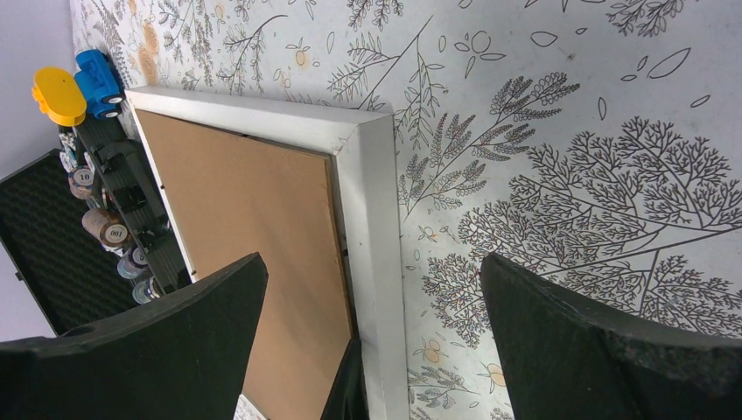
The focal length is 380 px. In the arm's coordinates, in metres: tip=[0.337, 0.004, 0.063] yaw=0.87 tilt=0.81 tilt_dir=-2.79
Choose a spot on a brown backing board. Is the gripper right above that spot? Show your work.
Brown backing board: pixel (248, 192)
Going straight down, the gripper lands at: (454, 207)
Gap right in the image ≈ -0.148 m
Gap up in the image ≈ -0.028 m, ignoring height (the point only appears above the landing spot because of the viewpoint)
Image right, in the arm's axes = (cos(yaw), sin(yaw)) = (cos(0.87), sin(0.87)) = (0.645, 0.764)
Image up, in the arm's axes = (-sin(yaw), cos(yaw)) = (-0.764, 0.645)
Move = gap right × image right + gap up × image up = -0.148 × (0.645, 0.764) + (-0.028) × (-0.764, 0.645) = (-0.074, -0.131) m
Goal = tip + move = (0.337, 0.004) + (-0.074, -0.131) = (0.263, -0.127) m
Distance to move = √((-0.074)² + (-0.131)²) = 0.150 m
Lined up (within 0.02 m)? 0.150 ≥ 0.02, so no
